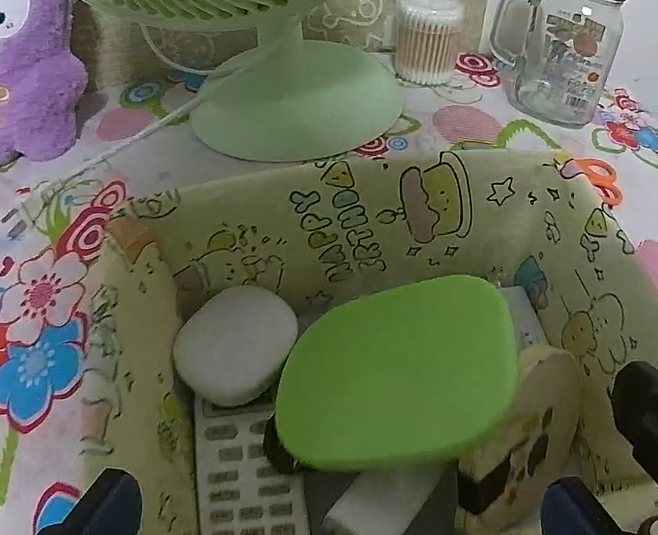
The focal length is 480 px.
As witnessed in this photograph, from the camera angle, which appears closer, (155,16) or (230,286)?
(230,286)

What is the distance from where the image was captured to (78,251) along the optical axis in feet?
0.991

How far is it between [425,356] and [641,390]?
0.076 metres

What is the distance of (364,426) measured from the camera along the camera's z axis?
6.01 inches

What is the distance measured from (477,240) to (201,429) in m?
0.153

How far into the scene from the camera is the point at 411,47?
39.3 cm

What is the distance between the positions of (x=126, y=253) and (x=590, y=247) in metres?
0.184

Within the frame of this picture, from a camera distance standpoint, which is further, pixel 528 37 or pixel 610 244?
pixel 528 37

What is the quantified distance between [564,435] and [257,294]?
0.491ft

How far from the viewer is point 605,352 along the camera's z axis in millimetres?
171

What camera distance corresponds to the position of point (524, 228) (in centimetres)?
22.0

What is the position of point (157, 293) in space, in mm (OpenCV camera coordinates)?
(-71, 9, 192)

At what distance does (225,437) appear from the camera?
19.0 cm

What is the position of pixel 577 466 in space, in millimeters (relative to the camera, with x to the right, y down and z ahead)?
(116, 88, 188)

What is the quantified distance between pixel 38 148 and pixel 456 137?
0.354 metres

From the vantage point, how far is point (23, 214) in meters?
0.329

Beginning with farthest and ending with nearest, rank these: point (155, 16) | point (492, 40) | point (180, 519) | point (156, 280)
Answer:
point (492, 40) → point (155, 16) → point (156, 280) → point (180, 519)

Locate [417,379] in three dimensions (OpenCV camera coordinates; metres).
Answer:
(0.029, 0.037, 0.154)

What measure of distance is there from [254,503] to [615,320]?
0.161 m

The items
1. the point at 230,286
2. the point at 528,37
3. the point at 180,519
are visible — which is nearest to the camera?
the point at 180,519

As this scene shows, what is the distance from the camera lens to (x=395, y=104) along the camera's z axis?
380 mm

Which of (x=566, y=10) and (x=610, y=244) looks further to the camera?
(x=566, y=10)

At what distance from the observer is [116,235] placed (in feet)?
0.555
